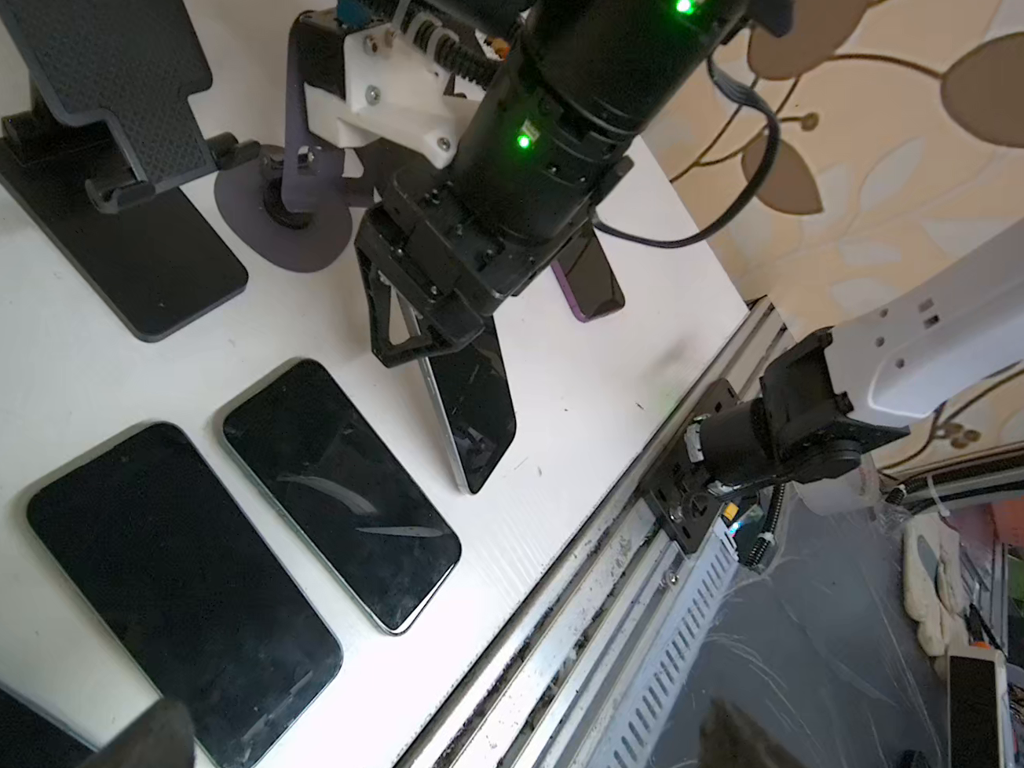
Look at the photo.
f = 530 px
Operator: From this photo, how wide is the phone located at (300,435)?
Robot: ~6.8 centimeters
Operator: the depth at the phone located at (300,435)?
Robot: ~29.0 centimeters
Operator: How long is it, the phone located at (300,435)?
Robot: ~14.4 centimeters
